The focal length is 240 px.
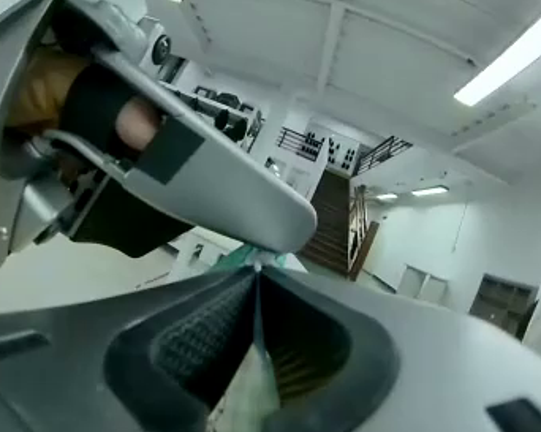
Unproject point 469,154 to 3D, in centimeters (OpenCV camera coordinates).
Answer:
(291.3, -72.2, 287.2)

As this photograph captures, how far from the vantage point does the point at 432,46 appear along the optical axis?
1.628m

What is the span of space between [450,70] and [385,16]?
35.55 inches

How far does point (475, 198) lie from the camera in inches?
142.33

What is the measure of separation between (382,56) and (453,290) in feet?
12.310

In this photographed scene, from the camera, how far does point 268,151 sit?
3.170 metres

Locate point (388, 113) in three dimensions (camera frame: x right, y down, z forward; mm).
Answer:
(1697, -1369, 2974)

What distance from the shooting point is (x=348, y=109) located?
305.1cm

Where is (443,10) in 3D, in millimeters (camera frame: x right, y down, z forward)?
(1432, -1503, 1196)

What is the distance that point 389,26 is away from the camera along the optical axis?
1635 millimetres

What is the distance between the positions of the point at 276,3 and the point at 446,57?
1.887 metres

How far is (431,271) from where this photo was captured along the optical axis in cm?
423.1

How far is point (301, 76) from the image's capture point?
9.950 ft

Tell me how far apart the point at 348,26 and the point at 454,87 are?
1367mm

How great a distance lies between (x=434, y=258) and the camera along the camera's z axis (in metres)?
4.262

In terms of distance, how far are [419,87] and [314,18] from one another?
59.57 inches

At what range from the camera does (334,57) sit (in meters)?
2.489
